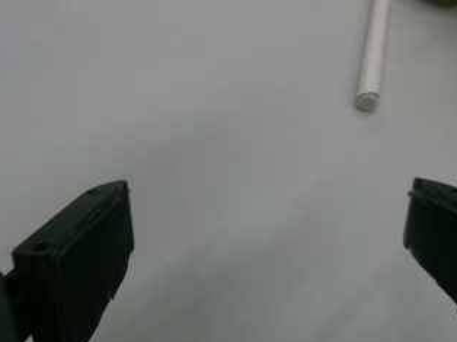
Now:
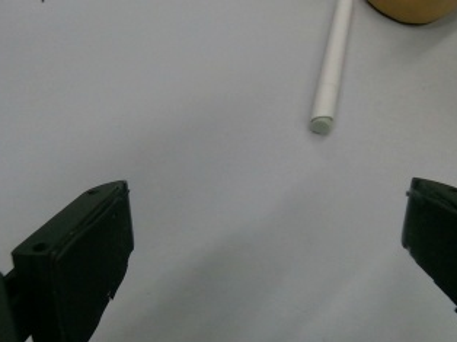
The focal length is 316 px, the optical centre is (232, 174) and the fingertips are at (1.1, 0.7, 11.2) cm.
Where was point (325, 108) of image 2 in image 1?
[370, 85]
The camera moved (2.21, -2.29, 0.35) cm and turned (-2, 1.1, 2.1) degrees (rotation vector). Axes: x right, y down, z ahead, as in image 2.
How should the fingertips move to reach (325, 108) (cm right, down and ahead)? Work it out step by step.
Same point in image 1: (370, 85)
Lens distortion: small
Corrected for the turn = (370, 85) rotated by (2, -1.1, -2.1) degrees = (361, 69)
Parallax in y = 69 - 108 = -39 px
Pixels from centre = 69 - 174 = -105 px
Depth = (focal length × move down - pixels from centre × move ahead) / parallax = (316 × (-2.29) - (-105) × 0.35) / (-39) = (-723.64 - (-36.75)) / (-39) = -686.89 / (-39) = 17.6 cm
Right of the camera = (x - centre x) × depth / focal length = (325 - 232) × 17.6 / 316 = 5.2 cm
Down from the camera = (y - centre y) × depth / focal length = (108 - 174) × 17.6 / 316 = -3.7 cm
Offset = (right, down, depth) - fingertips = (5.2, -3.7, 17.6) - (1.1, 0.7, 11.2) = (4.1, -4.4, 6.4) cm
If I closed now, would that point be between the fingertips? no
